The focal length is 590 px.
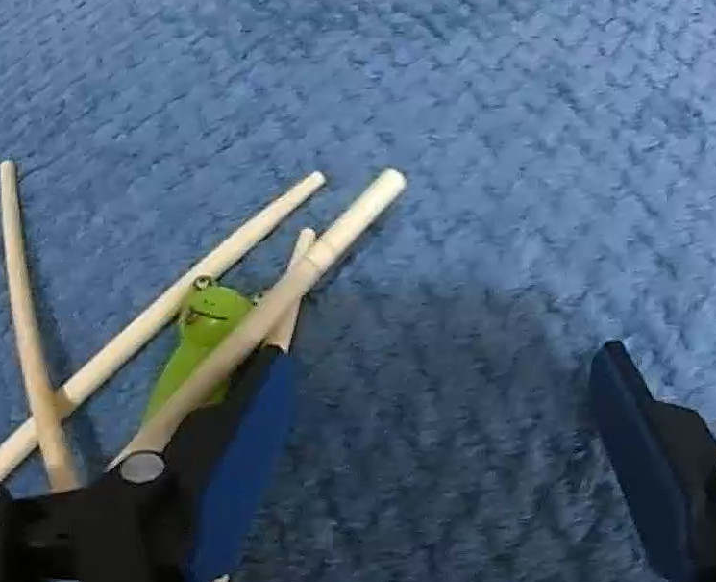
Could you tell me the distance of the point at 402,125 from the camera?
0.173 meters

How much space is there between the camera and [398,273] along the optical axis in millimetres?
146

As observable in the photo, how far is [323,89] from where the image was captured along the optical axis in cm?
18.6

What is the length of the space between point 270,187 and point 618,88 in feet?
0.384

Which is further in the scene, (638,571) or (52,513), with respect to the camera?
(638,571)

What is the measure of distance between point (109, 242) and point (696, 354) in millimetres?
159

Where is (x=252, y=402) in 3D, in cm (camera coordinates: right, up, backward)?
(-1.8, -1.9, -10.0)

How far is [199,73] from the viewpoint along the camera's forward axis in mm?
198

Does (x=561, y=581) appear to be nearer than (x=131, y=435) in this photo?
Yes

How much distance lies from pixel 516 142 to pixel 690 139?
0.189 feet

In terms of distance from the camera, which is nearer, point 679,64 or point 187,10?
point 679,64

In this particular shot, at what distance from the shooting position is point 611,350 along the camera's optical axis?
0.109 meters

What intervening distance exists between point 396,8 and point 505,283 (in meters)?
0.128

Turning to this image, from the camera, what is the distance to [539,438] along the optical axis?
0.120 metres

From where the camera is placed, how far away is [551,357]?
5.10 inches

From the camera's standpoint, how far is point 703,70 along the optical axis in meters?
0.176

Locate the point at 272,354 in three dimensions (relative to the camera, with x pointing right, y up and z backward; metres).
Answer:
(-0.017, -0.013, -0.114)
